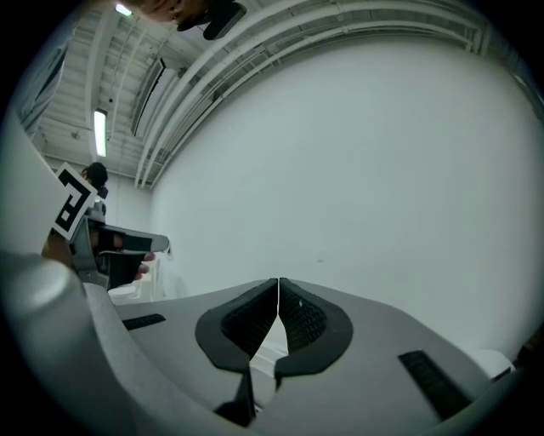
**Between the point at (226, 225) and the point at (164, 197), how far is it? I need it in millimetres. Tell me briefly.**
roughly 1660 millimetres

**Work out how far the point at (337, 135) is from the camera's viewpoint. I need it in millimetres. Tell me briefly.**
The camera is 452 millimetres from the point at (337, 135).

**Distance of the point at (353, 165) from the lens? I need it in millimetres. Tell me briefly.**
410 millimetres or so.

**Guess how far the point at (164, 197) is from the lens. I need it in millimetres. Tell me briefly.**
Roughly 1547 millimetres.

